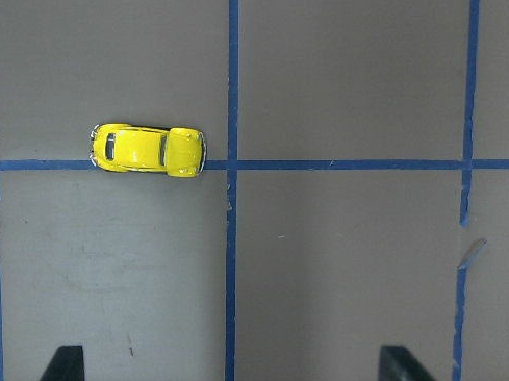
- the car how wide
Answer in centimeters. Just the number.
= 4.2
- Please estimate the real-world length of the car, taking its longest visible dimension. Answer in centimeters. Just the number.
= 11.1
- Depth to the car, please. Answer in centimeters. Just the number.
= 45.3
